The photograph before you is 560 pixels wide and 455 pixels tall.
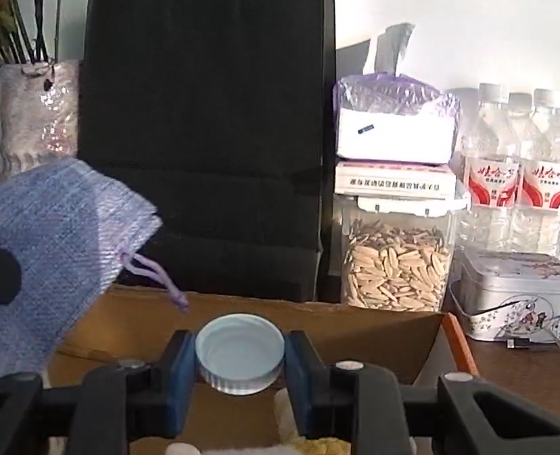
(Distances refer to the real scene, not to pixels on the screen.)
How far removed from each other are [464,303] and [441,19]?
11.57 inches

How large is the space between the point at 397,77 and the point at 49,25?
15.52 inches

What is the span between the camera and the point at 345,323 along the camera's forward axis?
0.329m

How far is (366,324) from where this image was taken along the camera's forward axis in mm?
327

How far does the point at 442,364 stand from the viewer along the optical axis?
293mm

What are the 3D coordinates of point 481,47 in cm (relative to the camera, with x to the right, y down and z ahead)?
(21.9, -19.1, 48.6)

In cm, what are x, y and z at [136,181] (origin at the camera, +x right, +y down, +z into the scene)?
(-14.3, -4.6, 49.0)

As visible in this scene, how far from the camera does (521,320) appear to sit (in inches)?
16.32

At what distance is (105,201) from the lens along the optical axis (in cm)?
18.9

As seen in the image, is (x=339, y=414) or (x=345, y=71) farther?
(x=345, y=71)

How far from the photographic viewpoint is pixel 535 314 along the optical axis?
413 mm

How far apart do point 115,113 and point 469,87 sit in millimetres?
371

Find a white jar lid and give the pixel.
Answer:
(239, 353)

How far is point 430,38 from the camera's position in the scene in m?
0.495

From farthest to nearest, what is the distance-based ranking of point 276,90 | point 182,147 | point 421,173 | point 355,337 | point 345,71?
point 345,71, point 182,147, point 276,90, point 421,173, point 355,337

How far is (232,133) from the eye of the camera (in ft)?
1.497

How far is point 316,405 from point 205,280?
0.405 m

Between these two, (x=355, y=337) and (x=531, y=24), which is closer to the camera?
(x=355, y=337)
